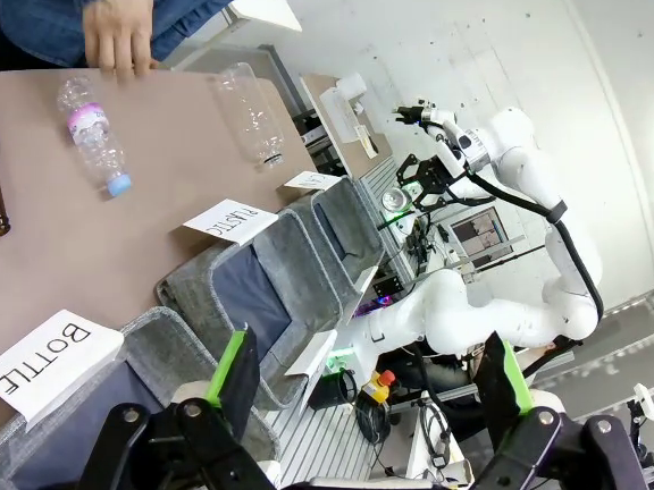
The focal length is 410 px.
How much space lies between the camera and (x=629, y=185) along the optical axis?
9.901ft

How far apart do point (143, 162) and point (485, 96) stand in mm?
3282

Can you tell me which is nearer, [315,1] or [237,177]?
[237,177]

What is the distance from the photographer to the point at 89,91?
482 mm

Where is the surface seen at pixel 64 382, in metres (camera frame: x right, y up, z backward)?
(-0.219, -0.114, -0.280)

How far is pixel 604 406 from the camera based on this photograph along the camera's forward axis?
284.5 cm

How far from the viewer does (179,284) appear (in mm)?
500

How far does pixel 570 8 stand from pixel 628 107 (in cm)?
97.5

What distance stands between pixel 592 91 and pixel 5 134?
3.829 meters

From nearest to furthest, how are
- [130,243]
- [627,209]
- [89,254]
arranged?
[89,254] → [130,243] → [627,209]

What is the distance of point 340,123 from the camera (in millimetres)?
2097

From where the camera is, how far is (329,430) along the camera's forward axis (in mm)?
959

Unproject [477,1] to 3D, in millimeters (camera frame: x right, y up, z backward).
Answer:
(1256, 2062, -2899)

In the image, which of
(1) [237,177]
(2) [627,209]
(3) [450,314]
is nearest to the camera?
(1) [237,177]

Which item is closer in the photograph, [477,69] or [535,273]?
[477,69]

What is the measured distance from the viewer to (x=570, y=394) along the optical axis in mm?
3176

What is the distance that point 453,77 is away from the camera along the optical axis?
3204 millimetres

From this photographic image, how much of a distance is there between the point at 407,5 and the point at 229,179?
314.1 cm

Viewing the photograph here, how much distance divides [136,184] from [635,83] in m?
3.429

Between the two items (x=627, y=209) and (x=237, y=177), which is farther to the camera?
(x=627, y=209)

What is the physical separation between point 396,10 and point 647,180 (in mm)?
2687

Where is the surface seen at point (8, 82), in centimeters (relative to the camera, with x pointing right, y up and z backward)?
(-40.8, 20.6, -38.3)

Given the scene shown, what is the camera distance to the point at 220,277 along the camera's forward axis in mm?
632
